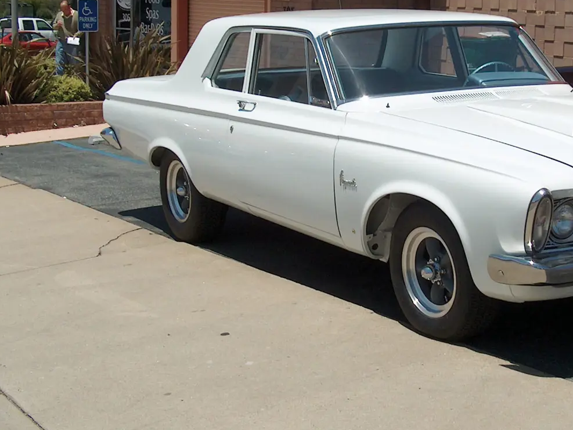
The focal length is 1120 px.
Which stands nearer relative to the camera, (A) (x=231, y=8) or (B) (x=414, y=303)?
(B) (x=414, y=303)

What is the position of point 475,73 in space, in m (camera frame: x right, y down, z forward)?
(1.15, -0.86, 6.74)

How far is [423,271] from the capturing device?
575cm

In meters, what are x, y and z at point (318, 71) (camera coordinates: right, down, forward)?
(0.19, -0.85, 6.61)

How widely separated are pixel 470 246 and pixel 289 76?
88.0 inches

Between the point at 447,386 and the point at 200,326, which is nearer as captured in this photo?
the point at 447,386

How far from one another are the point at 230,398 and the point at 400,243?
1.24 metres

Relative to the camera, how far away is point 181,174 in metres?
8.16

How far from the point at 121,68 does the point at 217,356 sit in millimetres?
10980

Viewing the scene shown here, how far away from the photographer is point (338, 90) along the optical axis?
6386mm

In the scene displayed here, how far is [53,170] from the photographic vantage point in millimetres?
11902

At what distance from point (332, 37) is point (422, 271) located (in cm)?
164

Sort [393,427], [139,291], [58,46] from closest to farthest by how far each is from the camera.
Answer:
[393,427] < [139,291] < [58,46]

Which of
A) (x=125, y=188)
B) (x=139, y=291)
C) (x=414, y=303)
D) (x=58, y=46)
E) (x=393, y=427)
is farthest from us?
(x=58, y=46)

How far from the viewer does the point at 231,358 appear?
18.8ft

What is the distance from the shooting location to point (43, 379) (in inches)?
222

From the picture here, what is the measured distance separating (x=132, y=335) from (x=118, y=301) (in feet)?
2.30

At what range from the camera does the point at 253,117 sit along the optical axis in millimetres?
6955

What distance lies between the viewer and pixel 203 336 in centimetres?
611

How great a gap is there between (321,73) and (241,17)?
119cm

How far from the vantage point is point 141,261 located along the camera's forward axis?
783cm

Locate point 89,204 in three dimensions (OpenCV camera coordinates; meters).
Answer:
(-1.71, -0.10, 9.99)

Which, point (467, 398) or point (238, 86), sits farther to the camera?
point (238, 86)
